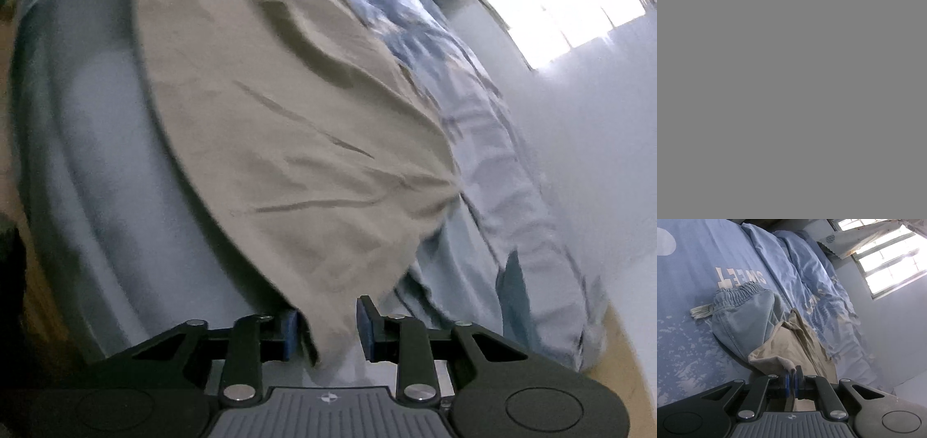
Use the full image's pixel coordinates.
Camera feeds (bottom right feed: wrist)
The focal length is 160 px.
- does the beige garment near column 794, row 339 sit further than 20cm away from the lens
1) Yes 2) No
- 1
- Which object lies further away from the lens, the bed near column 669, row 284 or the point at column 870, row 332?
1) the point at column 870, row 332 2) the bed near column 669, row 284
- 1
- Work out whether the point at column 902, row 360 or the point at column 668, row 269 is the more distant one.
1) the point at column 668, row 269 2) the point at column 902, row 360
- 2
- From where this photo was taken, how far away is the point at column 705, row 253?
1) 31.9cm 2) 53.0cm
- 1
